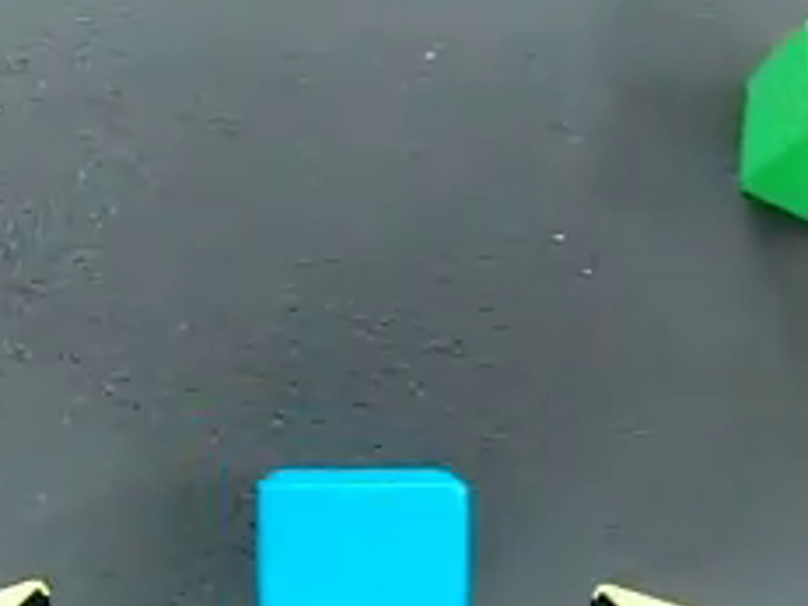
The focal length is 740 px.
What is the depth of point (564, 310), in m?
0.137
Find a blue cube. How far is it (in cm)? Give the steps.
Position in the image: (365, 548)
Edges: (260, 577), (466, 577)
Span in the image = 466 − 260 = 206 px
Actual span ≈ 3.0 cm
Depth = focal length × actual span ÷ span in the image = 740 × 3.0 ÷ 206 = 10.8 cm
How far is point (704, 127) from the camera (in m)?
0.141
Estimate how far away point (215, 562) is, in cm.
13.4
